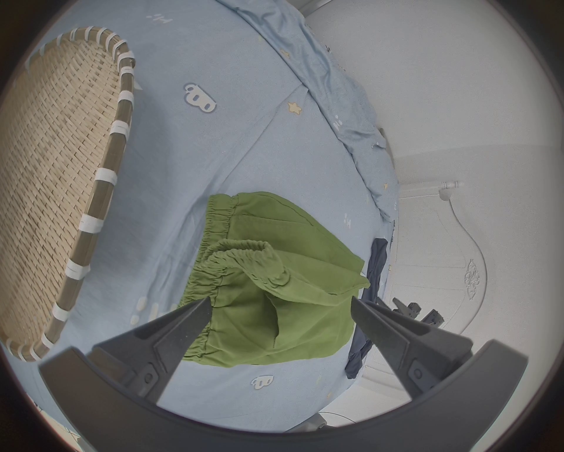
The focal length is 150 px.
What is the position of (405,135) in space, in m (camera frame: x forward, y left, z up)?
(1.044, -1.161, 0.851)

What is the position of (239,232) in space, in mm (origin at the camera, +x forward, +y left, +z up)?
(164, 46, -7)

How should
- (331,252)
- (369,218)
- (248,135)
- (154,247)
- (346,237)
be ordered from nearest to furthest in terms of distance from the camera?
1. (154,247)
2. (248,135)
3. (331,252)
4. (346,237)
5. (369,218)

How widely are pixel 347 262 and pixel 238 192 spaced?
0.30 meters

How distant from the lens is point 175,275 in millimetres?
130

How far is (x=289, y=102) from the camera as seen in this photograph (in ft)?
0.84

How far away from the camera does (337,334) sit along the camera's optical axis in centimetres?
30.4

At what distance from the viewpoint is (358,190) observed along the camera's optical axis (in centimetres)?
47.4

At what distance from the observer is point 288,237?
0.702 ft

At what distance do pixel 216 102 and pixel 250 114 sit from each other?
0.05 m

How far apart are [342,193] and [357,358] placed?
0.64m

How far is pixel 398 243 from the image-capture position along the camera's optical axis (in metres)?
0.90

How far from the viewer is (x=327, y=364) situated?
1.130ft

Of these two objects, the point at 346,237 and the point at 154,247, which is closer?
the point at 154,247

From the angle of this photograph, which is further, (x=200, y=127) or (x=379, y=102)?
(x=379, y=102)

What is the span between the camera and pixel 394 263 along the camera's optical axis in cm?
85.6

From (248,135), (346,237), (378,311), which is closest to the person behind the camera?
(378,311)

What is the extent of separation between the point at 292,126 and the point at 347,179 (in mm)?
238

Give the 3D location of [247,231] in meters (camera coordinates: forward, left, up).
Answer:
(0.171, 0.039, -0.006)

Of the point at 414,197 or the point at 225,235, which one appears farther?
the point at 414,197

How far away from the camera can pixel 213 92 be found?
155 mm

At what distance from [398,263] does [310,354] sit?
0.93 m

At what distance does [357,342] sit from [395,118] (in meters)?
1.64
